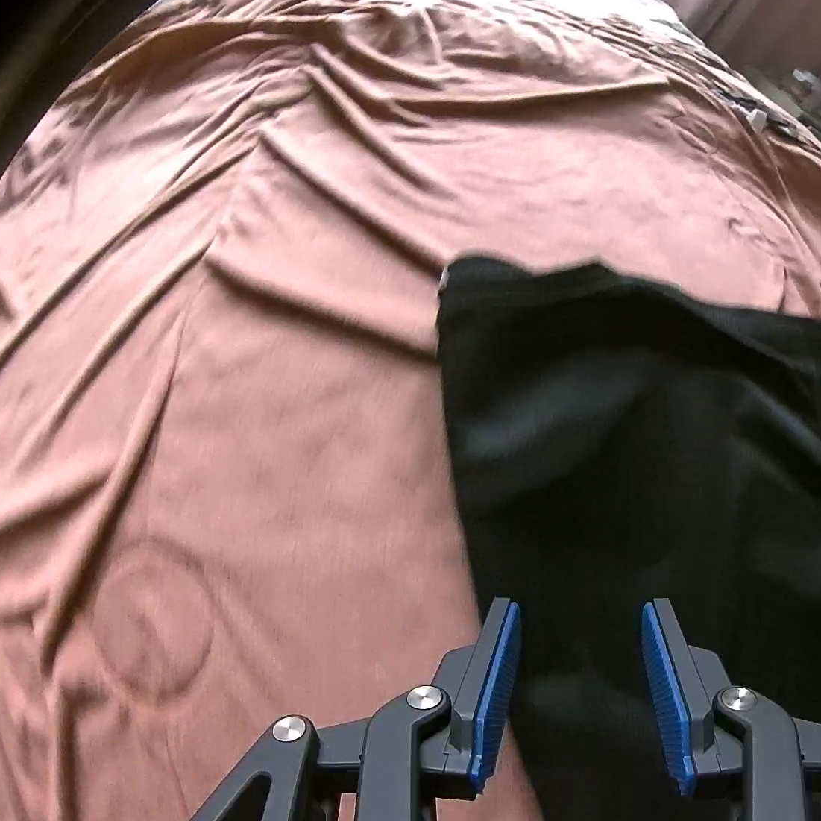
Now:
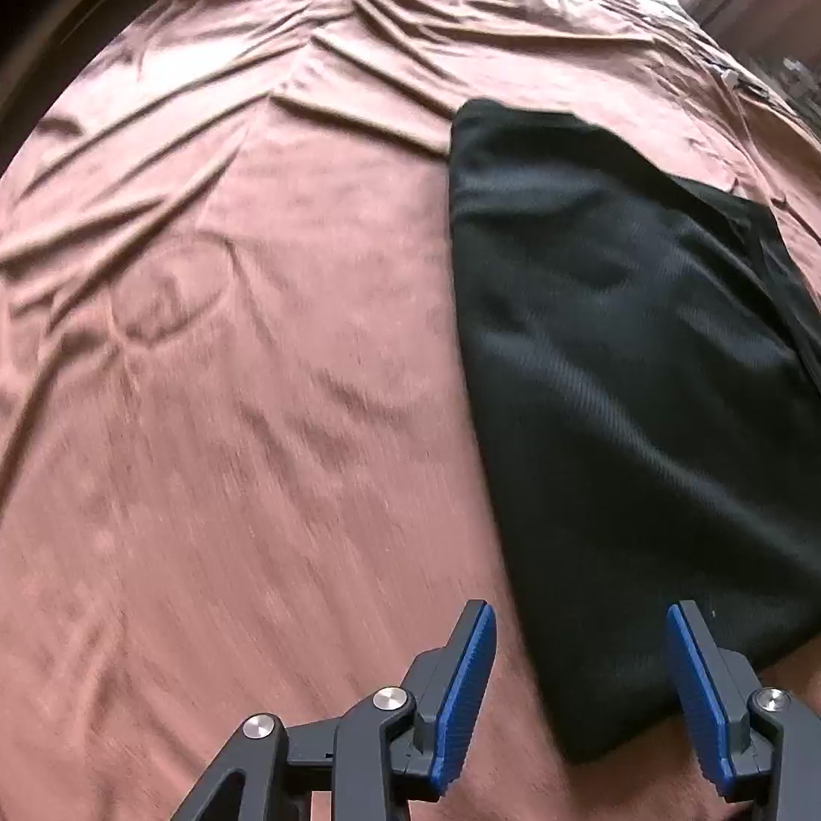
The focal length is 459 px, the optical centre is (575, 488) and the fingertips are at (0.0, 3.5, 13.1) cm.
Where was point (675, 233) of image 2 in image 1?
[734, 415]
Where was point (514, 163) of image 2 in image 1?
[527, 381]
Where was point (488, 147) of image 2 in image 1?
[490, 356]
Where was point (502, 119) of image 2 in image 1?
[505, 303]
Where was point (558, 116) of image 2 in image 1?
[581, 272]
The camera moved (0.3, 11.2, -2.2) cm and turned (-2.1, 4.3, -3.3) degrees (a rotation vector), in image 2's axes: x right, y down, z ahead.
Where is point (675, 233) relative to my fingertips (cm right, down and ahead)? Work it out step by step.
In image 1: (734, 415)
Lens distortion: too large to triangulate
Depth by eye ≈ 23.1 cm
Right of the camera ≈ 5.8 cm
Down from the camera ≈ -14.7 cm
Offset = (right, down, depth) - fingertips = (5.8, -14.7, 23.1) - (0.0, 3.5, 13.1) = (5.8, -18.2, 10.0) cm
Between the fingers? no
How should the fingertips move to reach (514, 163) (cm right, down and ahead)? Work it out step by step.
In image 1: (527, 381)
Lens distortion: too large to triangulate
Depth by eye ≈ 18.7 cm
Right of the camera ≈ -3.1 cm
Down from the camera ≈ -16.4 cm
Offset = (right, down, depth) - fingertips = (-3.1, -16.4, 18.7) - (0.0, 3.5, 13.1) = (-3.1, -19.9, 5.6) cm
Between the fingers? no
